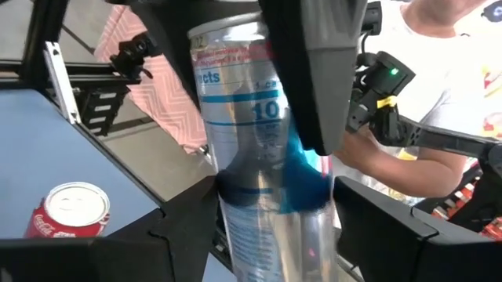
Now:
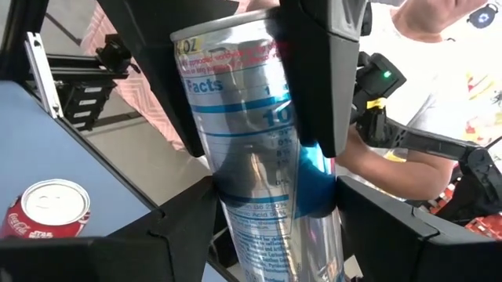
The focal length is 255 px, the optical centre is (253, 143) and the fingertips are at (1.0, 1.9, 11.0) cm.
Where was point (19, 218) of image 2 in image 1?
[44, 219]
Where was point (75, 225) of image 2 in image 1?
[96, 226]
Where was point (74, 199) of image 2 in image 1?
[94, 201]
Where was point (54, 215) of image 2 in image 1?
[76, 217]
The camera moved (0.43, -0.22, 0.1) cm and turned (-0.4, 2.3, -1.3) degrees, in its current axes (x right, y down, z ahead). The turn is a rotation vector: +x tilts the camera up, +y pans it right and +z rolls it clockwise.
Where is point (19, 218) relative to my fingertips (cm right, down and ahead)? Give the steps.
Same point in image 1: (44, 219)
Lens distortion: small
With the camera's turn undone = (44, 219) rotated by (0.4, -2.3, 1.3) degrees = (25, 215)
Disparity in x = 25 - 19 = 6 px, too small to triangulate
Depth by eye ≈ 22.2 cm
Right of the camera ≈ -20.7 cm
Down from the camera ≈ 6.6 cm
Offset = (right, down, depth) - fingertips = (-20.7, 6.6, 22.2) - (1.0, 1.9, 11.0) = (-21.7, 4.7, 11.2) cm
Would the fingertips close on that exact spot? no
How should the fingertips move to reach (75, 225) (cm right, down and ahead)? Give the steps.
Same point in image 1: (96, 226)
Lens distortion: small
With the camera's turn undone = (96, 226) rotated by (0.4, -2.3, 1.3) degrees = (80, 222)
Disparity in x = 80 - 75 = 5 px, too small to triangulate
Depth by eye ≈ 25.1 cm
Right of the camera ≈ -17.7 cm
Down from the camera ≈ 8.2 cm
Offset = (right, down, depth) - fingertips = (-17.7, 8.2, 25.1) - (1.0, 1.9, 11.0) = (-18.7, 6.3, 14.1) cm
Would the fingertips close on that exact spot? no
